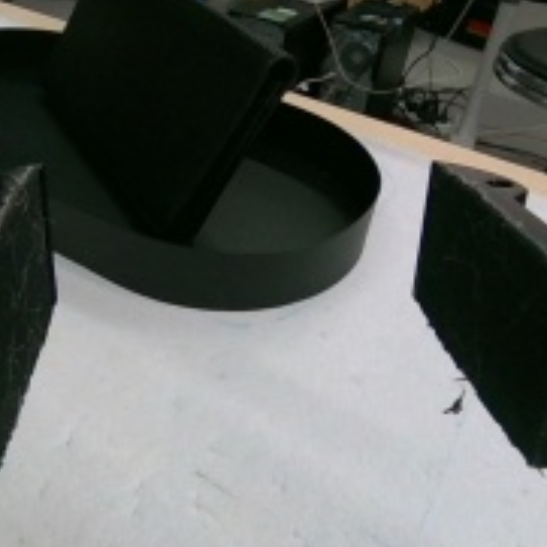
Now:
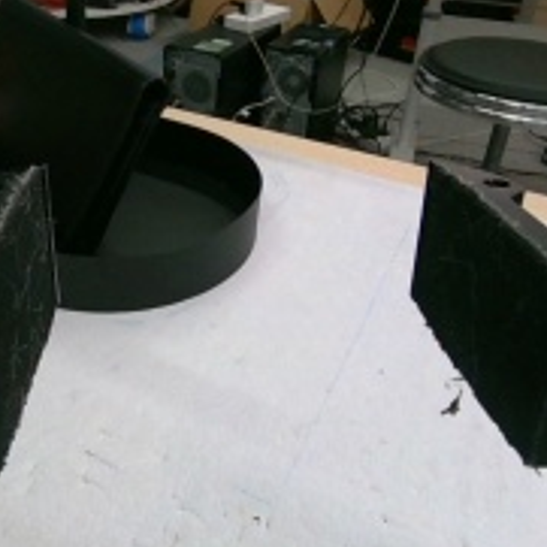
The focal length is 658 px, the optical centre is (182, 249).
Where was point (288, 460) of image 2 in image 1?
[420, 504]
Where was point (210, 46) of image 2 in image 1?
[275, 15]
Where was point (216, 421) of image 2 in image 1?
[336, 449]
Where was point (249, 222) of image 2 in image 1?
[365, 221]
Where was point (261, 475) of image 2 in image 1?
[392, 519]
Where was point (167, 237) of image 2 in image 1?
[268, 228]
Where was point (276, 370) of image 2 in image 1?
[399, 394]
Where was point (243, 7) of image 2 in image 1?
out of view
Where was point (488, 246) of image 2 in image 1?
on the gripper
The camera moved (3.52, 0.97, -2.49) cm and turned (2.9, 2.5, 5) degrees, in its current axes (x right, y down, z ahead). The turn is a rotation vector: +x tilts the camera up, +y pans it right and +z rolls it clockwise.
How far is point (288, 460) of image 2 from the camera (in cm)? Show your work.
Same point in image 1: (420, 504)
Lens distortion: small
Without the rotation = (420, 504) rotated by (-2.9, -2.5, -5) degrees = (415, 518)
Parallax in x = 415 - 288 = 127 px
Pixels from centre = 415 - 182 = 233 px
Depth = (focal length × move right - pixels from centre × move ahead) / parallax = (658 × 3.52 - 233 × (-2.49)) / 127 = (2316.16 - (-580.17)) / 127 = 2896.33 / 127 = 22.8 cm
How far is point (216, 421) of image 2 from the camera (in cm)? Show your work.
Same point in image 1: (336, 449)
Lens distortion: small
Without the rotation = (336, 449) rotated by (-2.9, -2.5, -5) degrees = (327, 471)
Parallax in x = 327 - 216 = 111 px
Pixels from centre = 327 - 182 = 145 px
Depth = (focal length × move right - pixels from centre × move ahead) / parallax = (658 × 3.52 - 145 × (-2.49)) / 111 = (2316.16 - (-361.05)) / 111 = 2677.21 / 111 = 24.1 cm
